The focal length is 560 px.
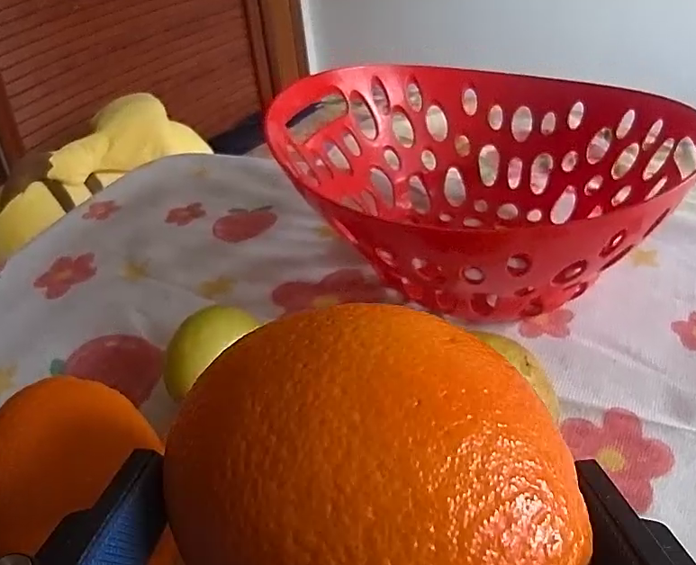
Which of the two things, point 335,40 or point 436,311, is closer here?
point 436,311

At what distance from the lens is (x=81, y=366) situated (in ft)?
0.975

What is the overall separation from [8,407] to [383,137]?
29.2cm

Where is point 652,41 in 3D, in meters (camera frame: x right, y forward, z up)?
(1.066, 1.616, 0.865)

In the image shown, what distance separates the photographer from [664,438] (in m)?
0.214

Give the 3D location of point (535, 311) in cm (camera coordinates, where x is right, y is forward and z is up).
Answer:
(9.6, 27.5, -1.5)

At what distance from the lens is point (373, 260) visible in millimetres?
269

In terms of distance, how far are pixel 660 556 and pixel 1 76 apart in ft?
3.220

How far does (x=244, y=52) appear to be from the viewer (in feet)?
4.069

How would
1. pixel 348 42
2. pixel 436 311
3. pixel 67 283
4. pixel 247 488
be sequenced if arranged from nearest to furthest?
pixel 247 488 < pixel 436 311 < pixel 67 283 < pixel 348 42

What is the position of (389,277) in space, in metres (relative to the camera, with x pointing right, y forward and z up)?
(0.022, 0.293, 0.003)

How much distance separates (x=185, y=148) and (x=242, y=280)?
48.6 centimetres

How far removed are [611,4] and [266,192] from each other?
1.779 metres

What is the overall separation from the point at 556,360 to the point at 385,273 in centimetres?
9.8

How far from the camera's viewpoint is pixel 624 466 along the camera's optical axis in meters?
0.206

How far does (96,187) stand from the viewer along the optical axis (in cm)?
70.5

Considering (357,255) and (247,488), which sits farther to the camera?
(357,255)

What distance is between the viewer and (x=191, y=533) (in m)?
0.084

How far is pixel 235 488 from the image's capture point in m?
0.080

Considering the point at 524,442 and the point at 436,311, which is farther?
the point at 436,311

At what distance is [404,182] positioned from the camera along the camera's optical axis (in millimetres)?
383

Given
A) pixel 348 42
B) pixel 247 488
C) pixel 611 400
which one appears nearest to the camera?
pixel 247 488

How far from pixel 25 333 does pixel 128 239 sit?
4.58 inches
